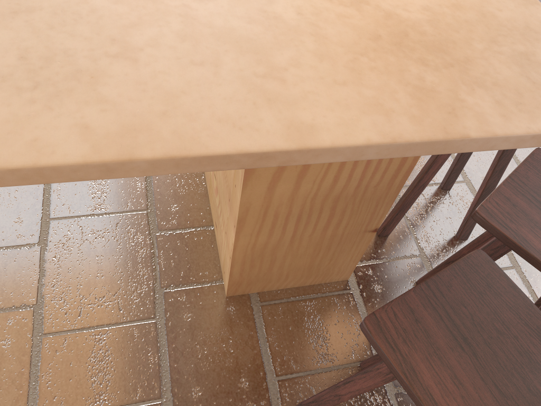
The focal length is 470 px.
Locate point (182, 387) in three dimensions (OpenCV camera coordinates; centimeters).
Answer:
(-32, 66, 168)

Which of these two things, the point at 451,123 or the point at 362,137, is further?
the point at 451,123

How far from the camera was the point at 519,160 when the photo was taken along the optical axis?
264 cm

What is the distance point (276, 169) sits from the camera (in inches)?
51.3

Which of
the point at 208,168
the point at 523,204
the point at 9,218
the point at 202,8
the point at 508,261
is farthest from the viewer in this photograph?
the point at 508,261

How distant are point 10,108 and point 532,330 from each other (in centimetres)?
111

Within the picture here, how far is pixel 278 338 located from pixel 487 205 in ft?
3.15

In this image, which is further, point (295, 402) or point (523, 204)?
point (295, 402)

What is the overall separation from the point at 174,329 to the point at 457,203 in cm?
152

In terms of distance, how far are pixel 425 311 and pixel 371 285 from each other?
1016 mm

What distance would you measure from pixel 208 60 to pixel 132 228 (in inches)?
54.0

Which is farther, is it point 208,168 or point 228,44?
point 228,44

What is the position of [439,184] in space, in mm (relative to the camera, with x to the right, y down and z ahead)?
(885, -98, 2450)

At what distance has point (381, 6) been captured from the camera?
3.26 feet

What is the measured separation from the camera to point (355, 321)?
1.92 meters

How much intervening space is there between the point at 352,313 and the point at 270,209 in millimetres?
733

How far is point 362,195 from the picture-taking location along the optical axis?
151cm

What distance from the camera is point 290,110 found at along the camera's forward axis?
0.76 m

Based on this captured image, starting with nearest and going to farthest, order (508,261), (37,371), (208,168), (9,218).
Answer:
(208,168), (37,371), (9,218), (508,261)

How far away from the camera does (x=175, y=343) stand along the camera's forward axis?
177 cm

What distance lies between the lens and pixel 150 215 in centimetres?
209

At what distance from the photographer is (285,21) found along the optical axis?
91 cm

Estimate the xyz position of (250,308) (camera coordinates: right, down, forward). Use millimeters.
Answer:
(-82, 427, 1891)
